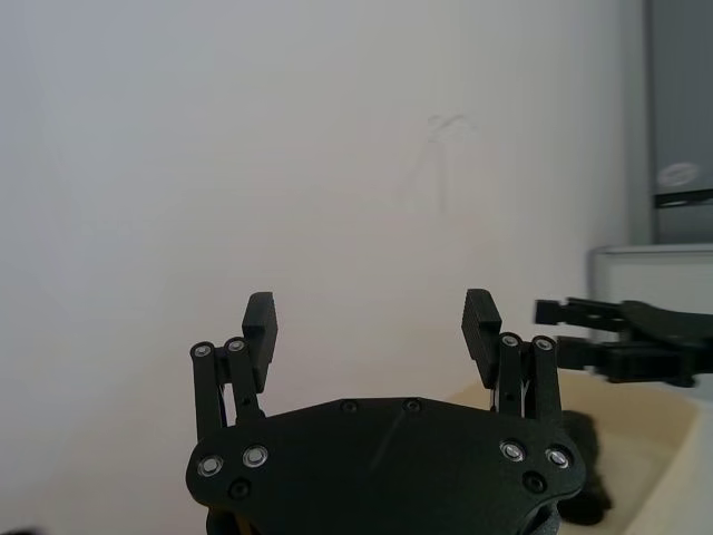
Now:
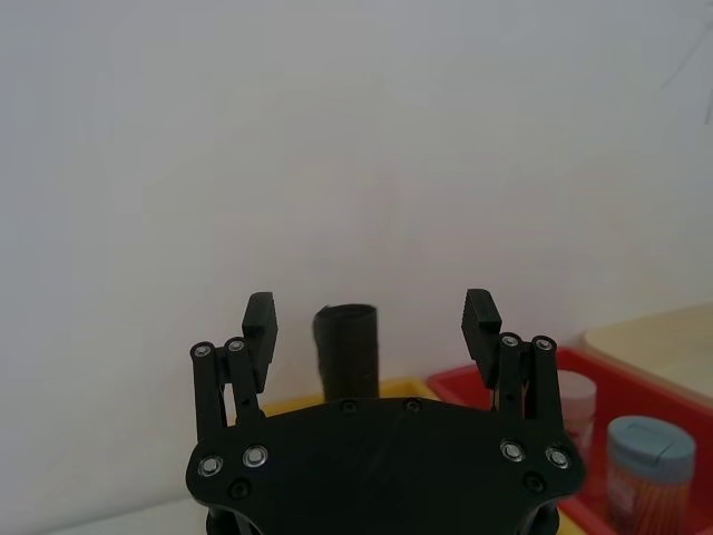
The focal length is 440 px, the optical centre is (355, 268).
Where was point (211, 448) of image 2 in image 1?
on the gripper
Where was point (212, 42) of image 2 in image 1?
out of view
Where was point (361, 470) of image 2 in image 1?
on the gripper
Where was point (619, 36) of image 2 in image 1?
[369, 147]
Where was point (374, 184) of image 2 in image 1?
[76, 322]
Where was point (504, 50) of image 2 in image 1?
[249, 156]
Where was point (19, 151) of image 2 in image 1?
out of view
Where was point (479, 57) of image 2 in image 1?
[219, 163]
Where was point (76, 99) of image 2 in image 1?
out of view
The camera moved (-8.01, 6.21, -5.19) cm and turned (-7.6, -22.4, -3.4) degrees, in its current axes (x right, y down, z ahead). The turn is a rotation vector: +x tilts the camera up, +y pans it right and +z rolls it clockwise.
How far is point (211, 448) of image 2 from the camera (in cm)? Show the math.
In image 1: it moves with the camera, so can't triangulate
Depth by eye ≈ 11.4 cm
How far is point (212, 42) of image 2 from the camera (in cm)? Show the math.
In image 1: out of view, so can't triangulate
Depth by eye ≈ 33.2 cm
